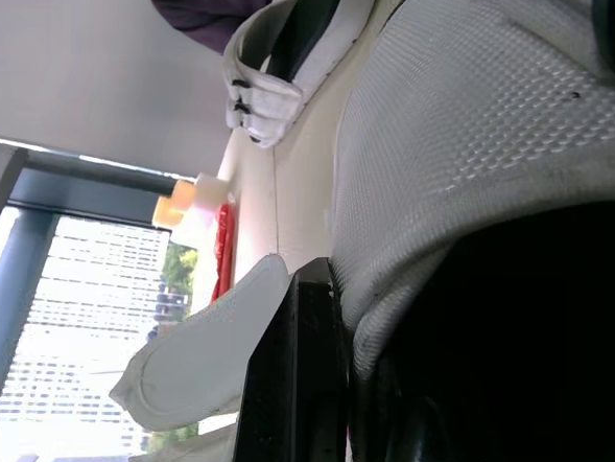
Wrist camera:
Q: Need depth of the surface at (239, 192) from the camera.
A: 0.646 m
Q: What's nearer the camera in this picture, the surface at (403, 74) or the surface at (477, 60)?
A: the surface at (477, 60)
Q: Looking at this photo, what's the depth of the surface at (582, 197)?
A: 0.050 m
Q: What's the distance to the surface at (343, 310) from the camera position?
A: 0.066 m
Q: what's the real distance the surface at (430, 41) to the surface at (477, 60)
A: 0.021 m
Q: What is the depth value of the surface at (436, 117)?
A: 0.068 m
